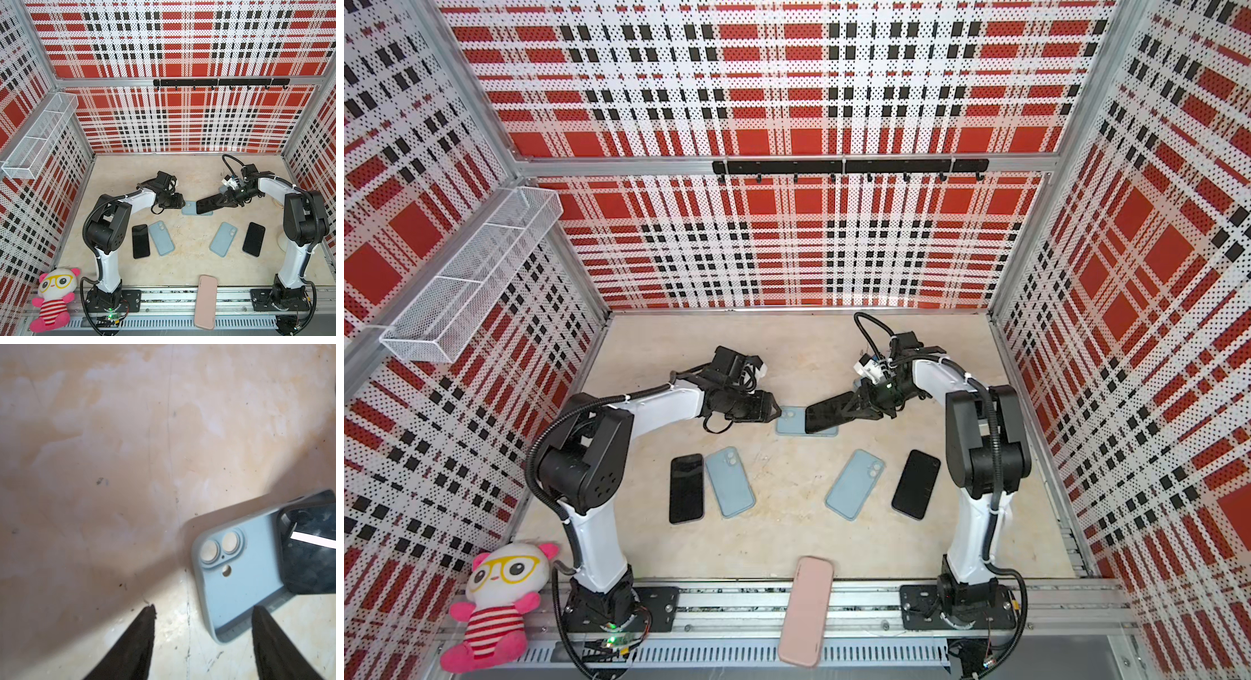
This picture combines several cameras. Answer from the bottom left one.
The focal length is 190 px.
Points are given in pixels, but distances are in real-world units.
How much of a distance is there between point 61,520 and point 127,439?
0.168 feet

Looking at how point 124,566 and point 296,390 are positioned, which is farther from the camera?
point 296,390

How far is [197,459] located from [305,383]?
0.418ft

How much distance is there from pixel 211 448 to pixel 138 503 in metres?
0.06

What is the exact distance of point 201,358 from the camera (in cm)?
12.1

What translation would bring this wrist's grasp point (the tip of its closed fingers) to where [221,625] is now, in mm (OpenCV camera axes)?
(21, 26, 38)

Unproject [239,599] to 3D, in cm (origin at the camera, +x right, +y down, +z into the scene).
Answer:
(5.3, 6.1, 13.4)

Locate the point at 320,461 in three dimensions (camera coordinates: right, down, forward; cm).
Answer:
(14.3, -4.5, 15.5)

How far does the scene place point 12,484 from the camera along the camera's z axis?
3.94 inches

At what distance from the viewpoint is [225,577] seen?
0.13m

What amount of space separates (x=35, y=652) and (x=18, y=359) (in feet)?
0.42

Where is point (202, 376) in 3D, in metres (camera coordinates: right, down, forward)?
(0.023, -0.083, 0.121)

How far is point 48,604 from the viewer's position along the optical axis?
0.10 metres

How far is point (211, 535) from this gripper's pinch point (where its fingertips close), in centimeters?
4.7

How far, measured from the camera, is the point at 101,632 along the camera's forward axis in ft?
0.37

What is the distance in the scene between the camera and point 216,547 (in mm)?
129

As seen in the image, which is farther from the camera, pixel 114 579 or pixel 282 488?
pixel 282 488

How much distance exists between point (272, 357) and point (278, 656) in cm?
18.4

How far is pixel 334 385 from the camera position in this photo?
15.8 cm

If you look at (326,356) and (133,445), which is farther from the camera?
(326,356)

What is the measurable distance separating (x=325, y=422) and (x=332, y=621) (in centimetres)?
18.9

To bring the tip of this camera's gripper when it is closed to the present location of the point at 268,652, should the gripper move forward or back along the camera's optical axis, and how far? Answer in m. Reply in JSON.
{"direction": "back", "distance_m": 0.026}

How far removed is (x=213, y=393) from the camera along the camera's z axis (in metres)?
0.12

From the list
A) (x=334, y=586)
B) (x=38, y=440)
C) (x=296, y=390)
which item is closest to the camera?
(x=38, y=440)

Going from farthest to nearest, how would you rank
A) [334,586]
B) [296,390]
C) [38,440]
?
[296,390]
[334,586]
[38,440]

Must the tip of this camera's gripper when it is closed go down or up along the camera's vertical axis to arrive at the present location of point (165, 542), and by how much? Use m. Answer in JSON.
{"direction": "up", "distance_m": 0.032}

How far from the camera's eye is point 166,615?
12.1cm
